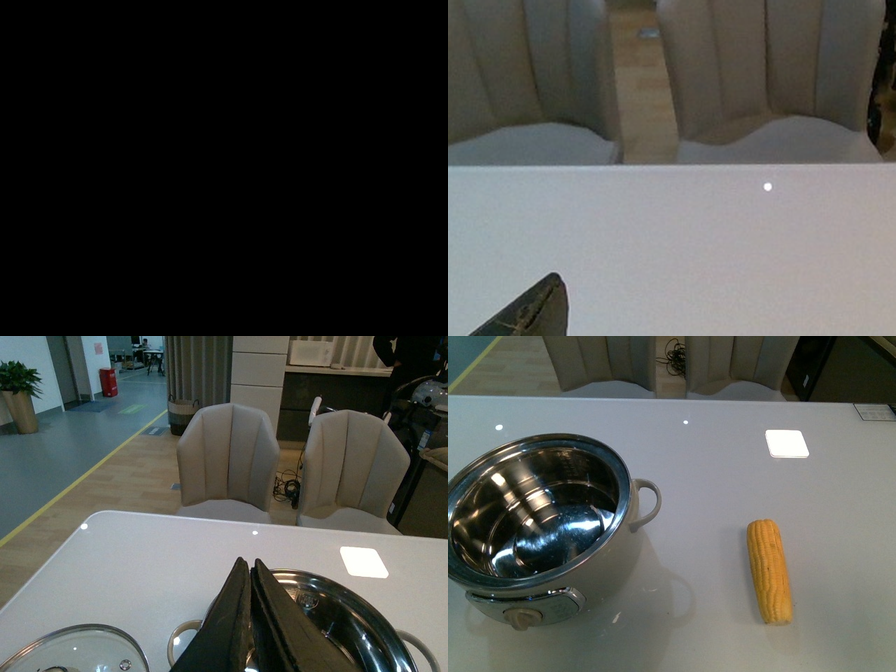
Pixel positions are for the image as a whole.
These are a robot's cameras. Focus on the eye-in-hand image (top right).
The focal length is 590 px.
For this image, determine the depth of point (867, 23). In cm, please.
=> ~101.2 cm
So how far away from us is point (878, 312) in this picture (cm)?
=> ~55.6 cm
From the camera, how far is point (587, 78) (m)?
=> ~1.174 m
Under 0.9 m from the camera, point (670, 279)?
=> yep
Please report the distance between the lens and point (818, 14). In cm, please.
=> ~106.4 cm
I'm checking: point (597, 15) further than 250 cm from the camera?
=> nope
